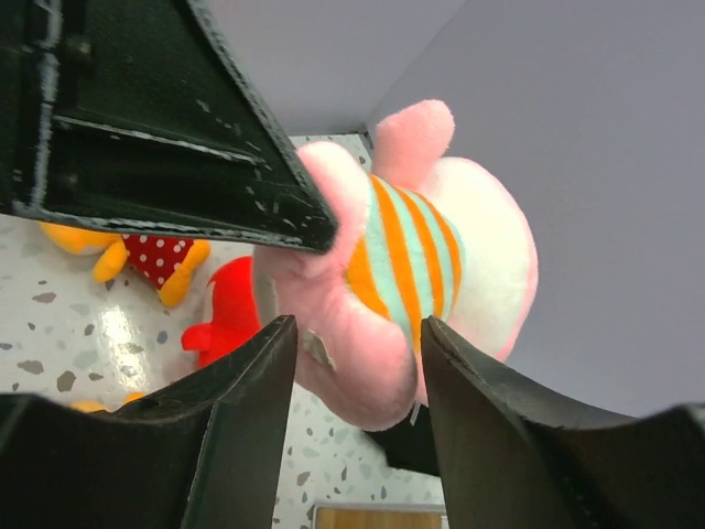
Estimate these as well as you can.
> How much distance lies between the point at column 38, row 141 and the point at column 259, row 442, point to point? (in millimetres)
Somewhere around 81 mm.
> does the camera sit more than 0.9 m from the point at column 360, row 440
nope
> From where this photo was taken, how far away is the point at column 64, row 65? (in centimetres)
The camera is 9.2 cm from the point at column 64, row 65.
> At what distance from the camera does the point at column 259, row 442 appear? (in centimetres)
Maybe 9.6 cm.
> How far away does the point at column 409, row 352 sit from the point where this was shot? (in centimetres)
13.4 cm from the camera.
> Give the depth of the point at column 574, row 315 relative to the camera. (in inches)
25.6 in.
